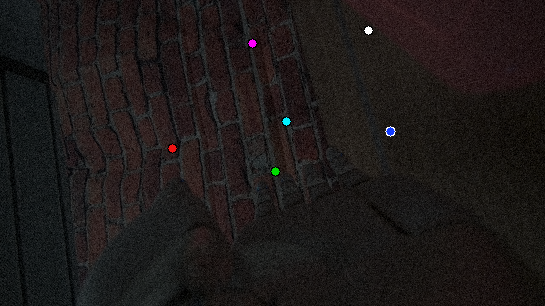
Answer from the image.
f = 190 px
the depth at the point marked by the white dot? 19.8 cm
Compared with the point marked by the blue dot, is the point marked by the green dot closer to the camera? no
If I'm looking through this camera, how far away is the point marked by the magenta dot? 57.3 cm
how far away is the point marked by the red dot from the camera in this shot 58.8 cm
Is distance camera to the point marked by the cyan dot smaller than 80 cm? yes
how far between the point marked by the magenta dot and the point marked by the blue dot 50.3 cm
